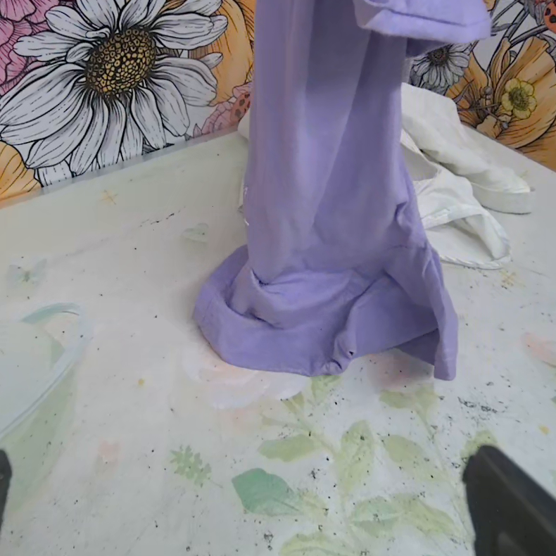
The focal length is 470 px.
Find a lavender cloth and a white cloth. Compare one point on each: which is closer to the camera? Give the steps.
Lavender cloth: pixel (331, 288), depth ~ 42.6 cm
White cloth: pixel (462, 183), depth ~ 57.6 cm
Depths: 42.6 < 57.6
Closer: lavender cloth
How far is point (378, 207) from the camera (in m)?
0.362
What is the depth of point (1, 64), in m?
0.561
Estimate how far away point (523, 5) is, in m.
0.747
